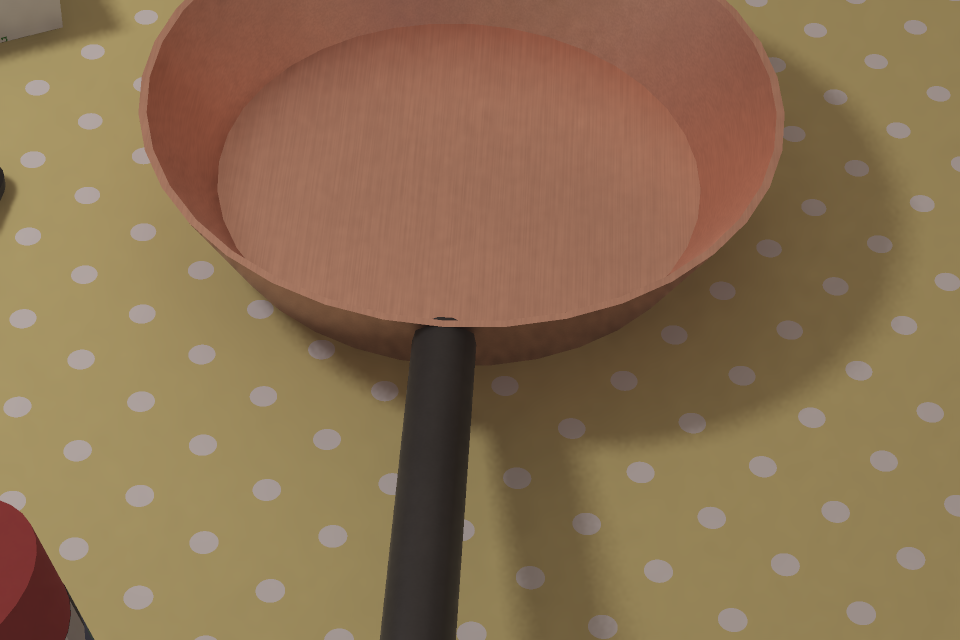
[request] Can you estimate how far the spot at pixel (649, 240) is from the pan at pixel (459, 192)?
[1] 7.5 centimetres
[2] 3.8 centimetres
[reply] [1] 7.5 centimetres
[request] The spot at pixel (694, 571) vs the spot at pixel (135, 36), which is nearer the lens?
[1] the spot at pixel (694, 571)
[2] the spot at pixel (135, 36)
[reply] [1] the spot at pixel (694, 571)
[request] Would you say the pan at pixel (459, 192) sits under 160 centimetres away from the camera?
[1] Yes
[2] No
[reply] [1] Yes
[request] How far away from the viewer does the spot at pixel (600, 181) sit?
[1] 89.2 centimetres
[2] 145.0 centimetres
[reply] [1] 89.2 centimetres
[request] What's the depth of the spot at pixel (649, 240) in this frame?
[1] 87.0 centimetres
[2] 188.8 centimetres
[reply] [1] 87.0 centimetres
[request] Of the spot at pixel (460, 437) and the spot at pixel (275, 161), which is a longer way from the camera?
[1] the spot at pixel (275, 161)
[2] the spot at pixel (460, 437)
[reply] [1] the spot at pixel (275, 161)
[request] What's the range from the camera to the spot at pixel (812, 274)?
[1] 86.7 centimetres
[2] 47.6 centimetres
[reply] [1] 86.7 centimetres
